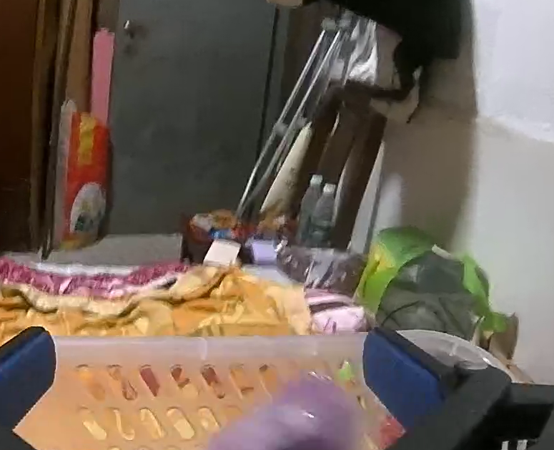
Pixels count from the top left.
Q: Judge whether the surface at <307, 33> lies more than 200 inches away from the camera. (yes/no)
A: no
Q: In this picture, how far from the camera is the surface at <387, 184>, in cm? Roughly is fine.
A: 149 centimeters
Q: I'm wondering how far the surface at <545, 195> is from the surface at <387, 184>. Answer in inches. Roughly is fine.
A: 24 inches
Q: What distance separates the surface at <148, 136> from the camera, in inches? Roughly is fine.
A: 97 inches
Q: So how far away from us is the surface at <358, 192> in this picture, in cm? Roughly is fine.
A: 156 centimeters
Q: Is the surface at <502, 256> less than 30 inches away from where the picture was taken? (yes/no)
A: no
